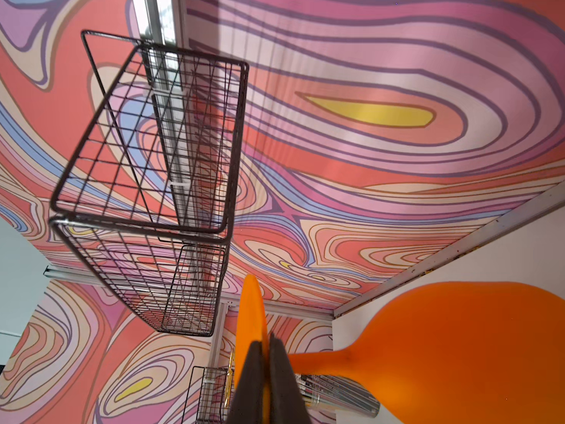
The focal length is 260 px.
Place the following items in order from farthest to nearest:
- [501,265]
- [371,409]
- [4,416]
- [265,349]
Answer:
[4,416] → [371,409] → [501,265] → [265,349]

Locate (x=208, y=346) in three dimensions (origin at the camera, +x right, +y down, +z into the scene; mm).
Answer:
(-239, 396, 803)

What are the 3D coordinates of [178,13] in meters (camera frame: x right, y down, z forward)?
(-0.078, -0.138, 0.182)

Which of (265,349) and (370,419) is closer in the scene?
(265,349)

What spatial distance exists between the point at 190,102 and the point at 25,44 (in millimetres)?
194

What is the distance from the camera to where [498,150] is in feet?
1.032

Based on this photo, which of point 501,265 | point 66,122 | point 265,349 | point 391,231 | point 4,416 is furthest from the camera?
point 4,416

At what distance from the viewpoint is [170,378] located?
0.739 metres

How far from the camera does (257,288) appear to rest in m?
0.106

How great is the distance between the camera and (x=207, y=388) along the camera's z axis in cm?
73.0

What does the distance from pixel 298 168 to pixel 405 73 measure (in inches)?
6.51

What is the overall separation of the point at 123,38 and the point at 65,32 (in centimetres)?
11.8

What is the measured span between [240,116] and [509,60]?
0.789 ft

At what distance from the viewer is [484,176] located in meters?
0.350

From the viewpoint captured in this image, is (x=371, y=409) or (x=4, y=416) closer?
(x=371, y=409)

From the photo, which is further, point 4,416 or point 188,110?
point 4,416

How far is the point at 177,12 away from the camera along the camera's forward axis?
18.0 centimetres

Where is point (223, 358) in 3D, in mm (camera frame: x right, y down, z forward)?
(-189, 425, 795)

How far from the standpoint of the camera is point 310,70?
0.254m

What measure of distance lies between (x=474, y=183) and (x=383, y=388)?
13.49 inches

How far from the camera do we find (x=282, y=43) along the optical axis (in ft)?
0.768

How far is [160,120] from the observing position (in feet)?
0.784

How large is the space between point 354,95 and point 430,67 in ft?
0.223
